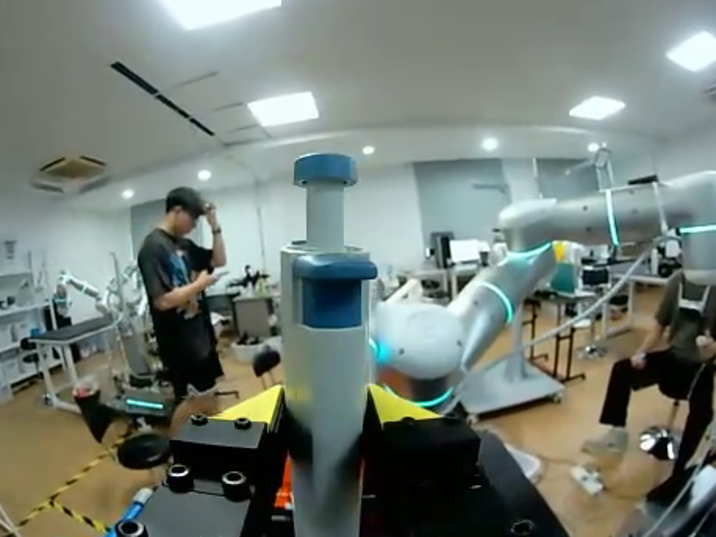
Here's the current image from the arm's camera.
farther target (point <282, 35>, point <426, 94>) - point <426, 94>
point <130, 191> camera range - 13.7 ft
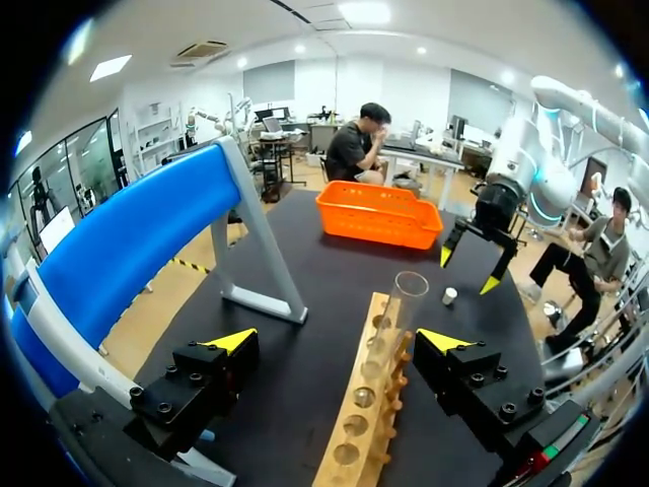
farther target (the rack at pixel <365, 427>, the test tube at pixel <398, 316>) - the rack
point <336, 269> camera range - 1.4 ft
